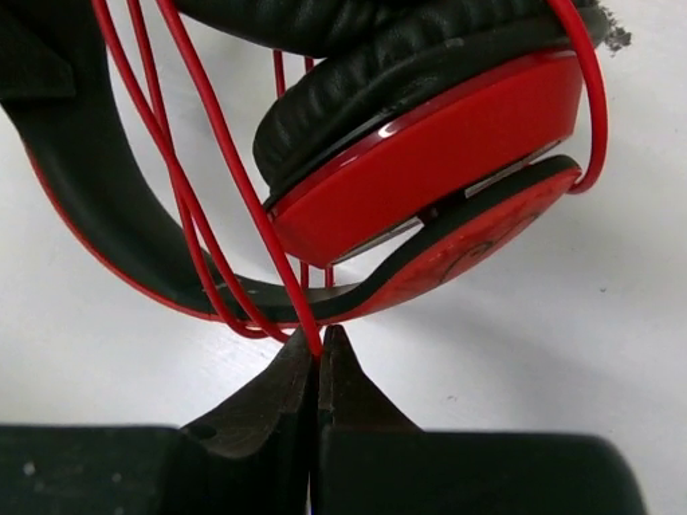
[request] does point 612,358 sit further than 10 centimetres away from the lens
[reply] Yep.
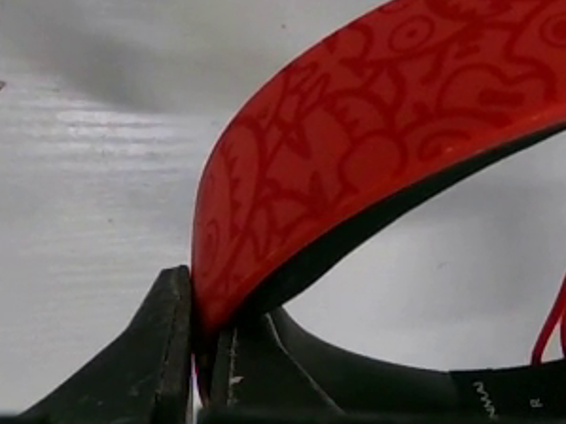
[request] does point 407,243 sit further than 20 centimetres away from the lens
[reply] Yep.
